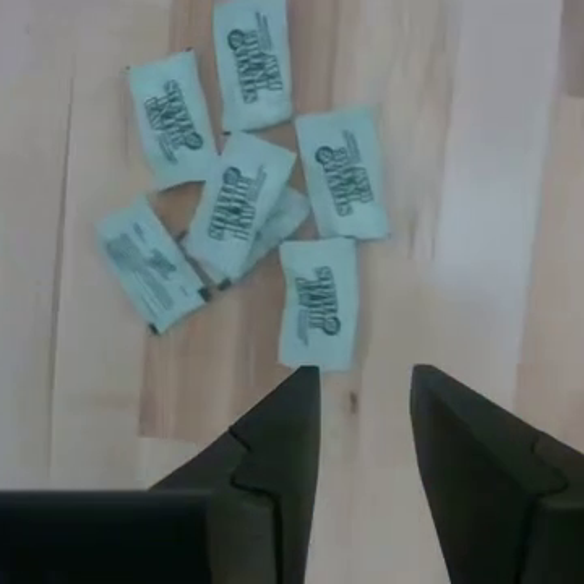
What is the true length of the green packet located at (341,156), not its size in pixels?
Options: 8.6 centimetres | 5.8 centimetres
5.8 centimetres

